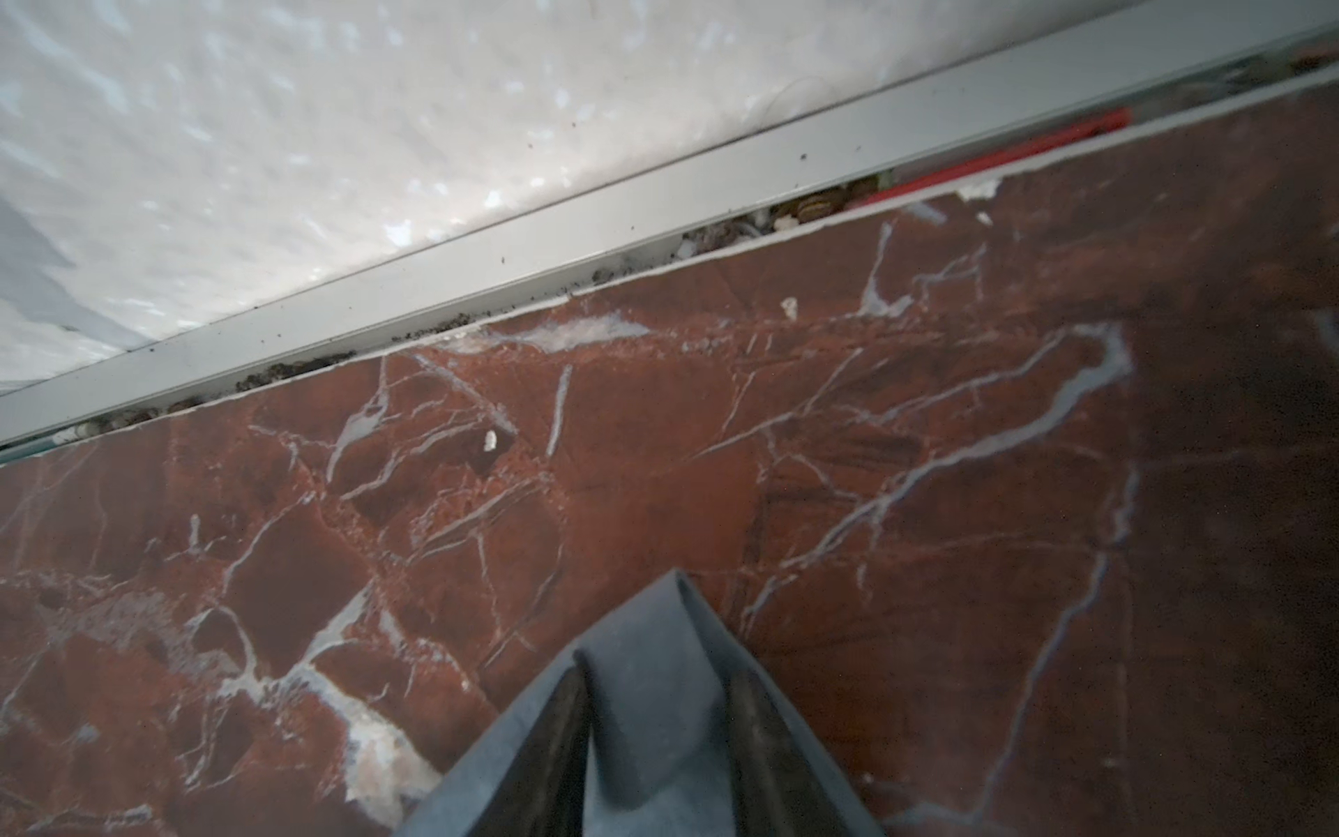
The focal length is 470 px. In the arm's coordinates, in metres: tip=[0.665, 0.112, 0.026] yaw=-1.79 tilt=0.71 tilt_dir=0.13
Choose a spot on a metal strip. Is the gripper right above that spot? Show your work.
Metal strip: pixel (508, 239)
Where the gripper would land: (660, 674)
Gap right in the image ≈ -0.054 m
Gap up in the image ≈ 0.115 m
Image right, in the arm's axes = (cos(yaw), sin(yaw)) = (cos(-1.79), sin(-1.79)) = (-0.217, -0.976)
Image up, in the arm's axes = (-sin(yaw), cos(yaw)) = (0.976, -0.217)
Move = gap right · image right + gap up · image up = -0.054 · (-0.217, -0.976) + 0.115 · (0.976, -0.217) = (0.124, 0.028) m
Target = tip + move = (0.665, 0.112) + (0.124, 0.028) = (0.789, 0.140) m
Length of the move = √(0.124² + 0.028²) = 0.127 m
Lined up (within 0.02 m)? 0.127 ≥ 0.02, so no
